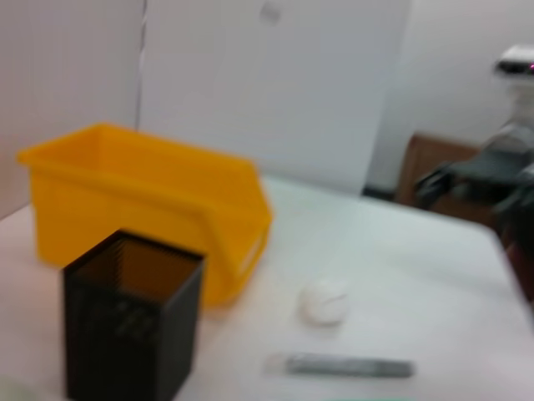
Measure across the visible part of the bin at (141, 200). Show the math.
True size ≈ 23.9 cm
Edges: (30, 185), (266, 244)
Size in pixels = √((266 − 30)² + (244 − 185)²) = 243 px
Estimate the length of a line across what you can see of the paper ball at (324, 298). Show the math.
True size ≈ 4.2 cm
Edges: (324, 280), (324, 325)
Size in pixels = 325 − 280 = 45 px
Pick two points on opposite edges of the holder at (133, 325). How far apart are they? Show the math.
True size ≈ 9.1 cm
Edges: (63, 315), (198, 315)
Size in pixels = 198 − 63 = 135 px
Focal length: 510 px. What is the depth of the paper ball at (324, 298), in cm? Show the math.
Depth = focal length × true size / size in pixels = 510 × 4.2 / 45 = 47.6 cm
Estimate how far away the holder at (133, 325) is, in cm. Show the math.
Depth = focal length × true size / size in pixels = 510 × 9.1 / 135 = 34.4 cm
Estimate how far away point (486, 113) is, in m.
2.673
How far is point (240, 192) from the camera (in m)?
0.549
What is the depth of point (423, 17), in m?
2.511
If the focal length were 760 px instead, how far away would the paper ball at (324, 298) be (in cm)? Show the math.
Depth = focal length × true size / size in pixels = 760 × 4.2 / 45 = 70.9 cm
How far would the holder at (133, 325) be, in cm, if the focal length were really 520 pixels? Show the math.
Depth = focal length × true size / size in pixels = 520 × 9.1 / 135 = 35.1 cm
